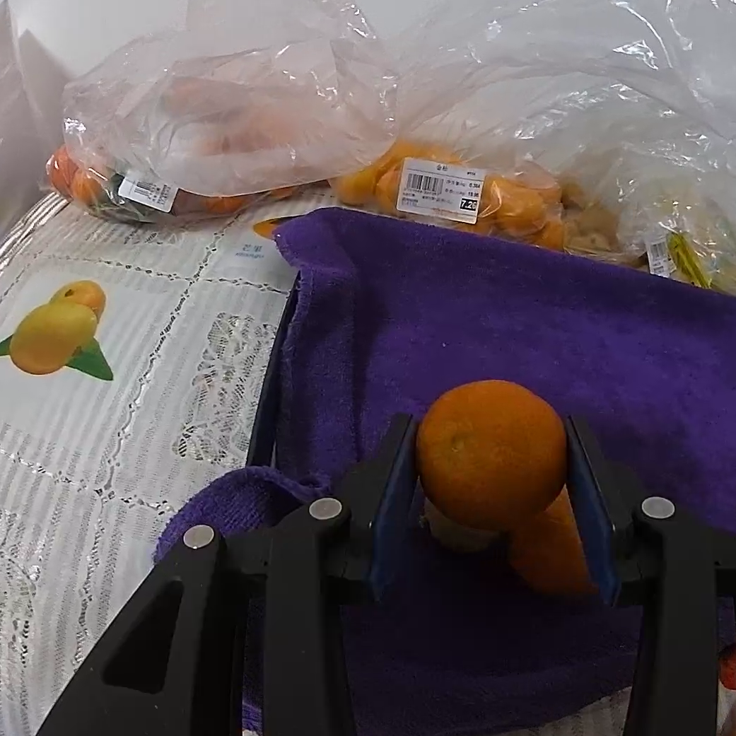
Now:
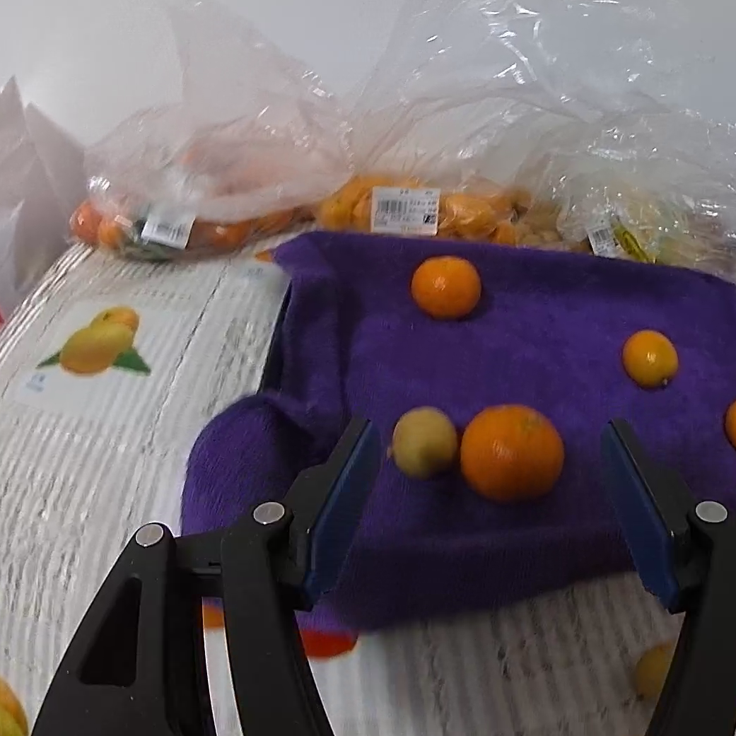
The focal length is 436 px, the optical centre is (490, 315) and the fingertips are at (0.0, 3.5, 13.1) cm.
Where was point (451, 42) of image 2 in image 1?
out of view
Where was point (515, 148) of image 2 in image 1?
[580, 134]
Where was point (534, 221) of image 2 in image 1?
[585, 221]
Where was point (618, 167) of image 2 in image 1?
[695, 177]
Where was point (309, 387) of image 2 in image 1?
[314, 432]
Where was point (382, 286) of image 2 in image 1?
[409, 285]
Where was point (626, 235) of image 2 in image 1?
[681, 251]
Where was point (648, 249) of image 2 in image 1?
[707, 272]
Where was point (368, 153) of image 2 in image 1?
[409, 118]
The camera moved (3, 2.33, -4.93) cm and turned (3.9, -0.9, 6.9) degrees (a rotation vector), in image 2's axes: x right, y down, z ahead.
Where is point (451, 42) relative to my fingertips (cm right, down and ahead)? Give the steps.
Same point in image 1: out of view, so can't triangulate
Estimated depth ≈ 18.8 cm
Right of the camera ≈ -1.9 cm
Down from the camera ≈ -13.8 cm
From the fingertips = (right, down, depth) - fingertips = (-1.9, -13.8, 18.8) - (0.0, 3.5, 13.1) = (-1.9, -17.3, 5.7) cm
Is that point where the fingertips would close? no
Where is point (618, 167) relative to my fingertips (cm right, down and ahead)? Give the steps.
Same point in image 1: (695, 177)
Lens distortion: too large to triangulate
Estimated depth ≈ 30.3 cm
Right of the camera ≈ 9.7 cm
Down from the camera ≈ -11.1 cm
From the fingertips = (right, down, depth) - fingertips = (9.7, -11.1, 30.3) - (0.0, 3.5, 13.1) = (9.7, -14.6, 17.2) cm
Is that point where the fingertips would close? no
